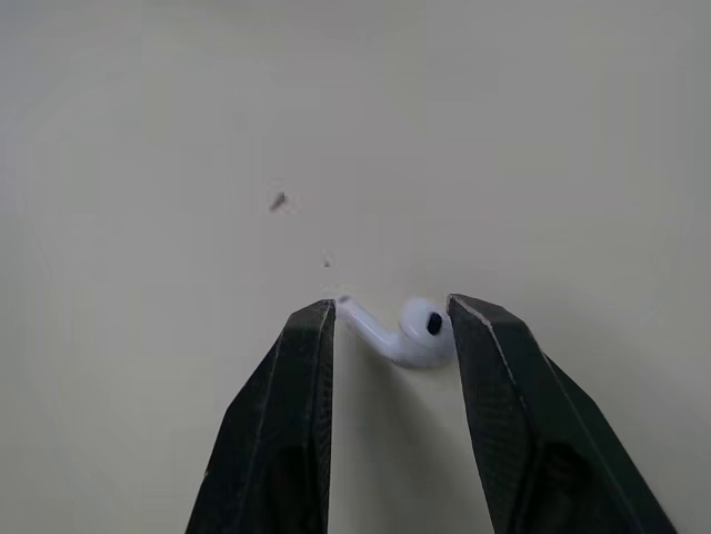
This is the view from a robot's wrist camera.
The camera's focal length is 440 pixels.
Question: Figure out the depth difference between the loose earbud seen at (401, 333) and the closer point at (577, 394)
[cm] Number only.
Answer: 4.6

Question: depth from camera for the point at (309, 340)
[cm] Number only.
Answer: 7.4

Question: Find the depth of the point at (512, 338). [cm] Number only.
Answer: 7.1

Question: If you stretched a string from the loose earbud seen at (401, 333) straight to the point at (363, 371), how long would it be? [cm] Number only.
Answer: 1.4

Question: From the camera, how far is the point at (506, 408)? [cm] Number only.
Answer: 6.6

Question: Is the point at (386, 396) in excess of 30 cm from the lens?
Answer: No.

